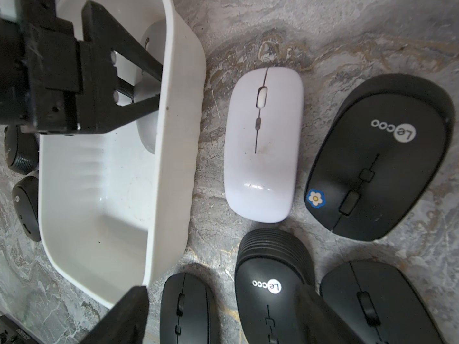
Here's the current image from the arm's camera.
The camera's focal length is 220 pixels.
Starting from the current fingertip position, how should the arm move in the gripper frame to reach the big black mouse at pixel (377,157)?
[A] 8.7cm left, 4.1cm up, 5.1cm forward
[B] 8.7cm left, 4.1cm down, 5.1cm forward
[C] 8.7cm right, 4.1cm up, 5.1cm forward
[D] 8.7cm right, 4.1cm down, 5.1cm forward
C
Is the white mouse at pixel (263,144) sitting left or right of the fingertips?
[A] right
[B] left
A
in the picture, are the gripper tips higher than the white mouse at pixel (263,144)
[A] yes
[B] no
B
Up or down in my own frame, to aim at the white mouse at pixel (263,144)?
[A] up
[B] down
A
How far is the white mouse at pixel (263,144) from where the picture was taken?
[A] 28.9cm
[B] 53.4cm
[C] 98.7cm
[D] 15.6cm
D
